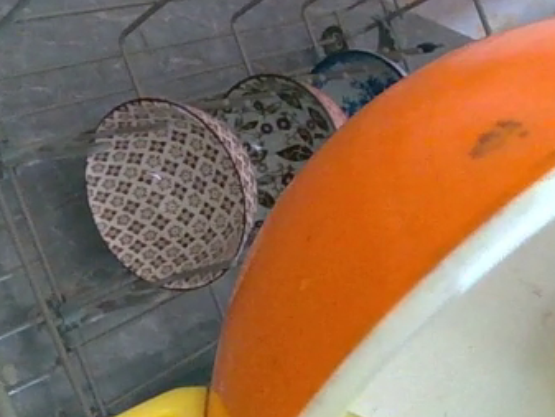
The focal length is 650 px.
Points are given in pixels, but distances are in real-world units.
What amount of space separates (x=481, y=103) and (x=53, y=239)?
0.394 metres

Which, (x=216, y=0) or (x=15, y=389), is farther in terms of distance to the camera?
(x=216, y=0)

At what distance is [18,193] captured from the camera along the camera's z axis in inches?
16.08

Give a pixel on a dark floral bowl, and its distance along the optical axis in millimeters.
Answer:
(282,124), 471 millimeters

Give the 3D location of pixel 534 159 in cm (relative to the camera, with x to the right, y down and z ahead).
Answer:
(2.1, -0.4, 5.4)

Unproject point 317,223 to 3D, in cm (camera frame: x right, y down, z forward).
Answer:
(0.4, 0.2, 7.5)

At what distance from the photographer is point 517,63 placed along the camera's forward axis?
7.0cm

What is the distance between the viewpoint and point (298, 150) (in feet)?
1.556

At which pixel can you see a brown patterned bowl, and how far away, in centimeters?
(167, 190), 43.5 centimeters

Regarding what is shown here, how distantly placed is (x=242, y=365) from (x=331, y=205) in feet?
0.067

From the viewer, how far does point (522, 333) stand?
0.406ft

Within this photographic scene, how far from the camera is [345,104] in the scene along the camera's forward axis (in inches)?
21.49

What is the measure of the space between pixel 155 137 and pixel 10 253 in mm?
118

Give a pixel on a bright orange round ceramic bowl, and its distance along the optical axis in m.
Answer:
[422, 215], 0.060 m

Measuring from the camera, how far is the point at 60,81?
1.468 feet

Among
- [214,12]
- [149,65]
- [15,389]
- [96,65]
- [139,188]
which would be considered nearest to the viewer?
[15,389]

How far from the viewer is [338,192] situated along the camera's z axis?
7.5cm

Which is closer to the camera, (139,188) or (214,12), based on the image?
(139,188)

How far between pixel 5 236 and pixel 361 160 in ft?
1.226

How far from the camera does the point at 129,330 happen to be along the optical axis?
1.461 feet
